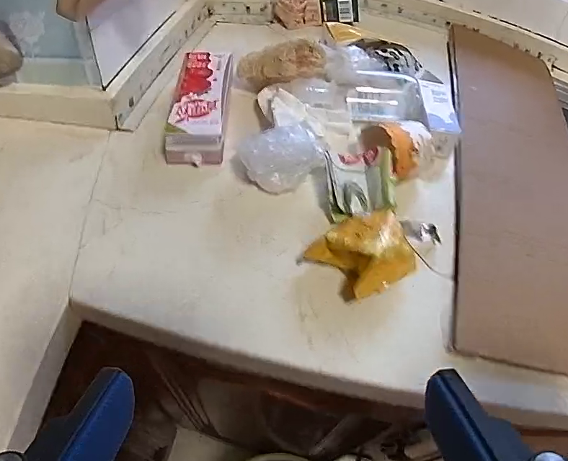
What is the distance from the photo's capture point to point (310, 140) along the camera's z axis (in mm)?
363

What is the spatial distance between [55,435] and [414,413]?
32.6 cm

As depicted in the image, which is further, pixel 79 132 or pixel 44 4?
pixel 79 132

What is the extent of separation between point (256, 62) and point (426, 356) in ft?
1.067

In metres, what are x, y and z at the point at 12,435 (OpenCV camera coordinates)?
(-0.198, 0.147, 0.255)

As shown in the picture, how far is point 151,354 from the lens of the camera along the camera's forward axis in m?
0.393

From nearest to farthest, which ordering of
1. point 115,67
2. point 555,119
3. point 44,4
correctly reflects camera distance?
point 44,4 → point 115,67 → point 555,119

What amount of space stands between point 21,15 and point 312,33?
1.215ft

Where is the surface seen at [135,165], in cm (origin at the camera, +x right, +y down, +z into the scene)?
(-13.9, -6.2, 40.2)

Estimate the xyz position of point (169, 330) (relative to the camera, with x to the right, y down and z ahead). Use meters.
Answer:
(-0.084, 0.073, 0.315)

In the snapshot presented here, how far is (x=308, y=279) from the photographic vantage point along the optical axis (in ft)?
1.132

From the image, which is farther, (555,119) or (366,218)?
(555,119)

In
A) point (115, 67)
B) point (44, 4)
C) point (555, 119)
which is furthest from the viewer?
point (555, 119)

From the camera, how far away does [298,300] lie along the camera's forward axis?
33.4 centimetres

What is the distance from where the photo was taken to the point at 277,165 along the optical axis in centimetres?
36.6

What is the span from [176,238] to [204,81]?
0.169 metres

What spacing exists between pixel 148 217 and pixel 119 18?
0.211 metres

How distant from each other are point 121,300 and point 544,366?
342mm

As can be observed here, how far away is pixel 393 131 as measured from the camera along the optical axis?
1.211 feet

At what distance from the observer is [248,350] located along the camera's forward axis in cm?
30.9

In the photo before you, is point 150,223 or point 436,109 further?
point 436,109

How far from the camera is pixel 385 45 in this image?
1.637 ft

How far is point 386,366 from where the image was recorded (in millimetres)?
309
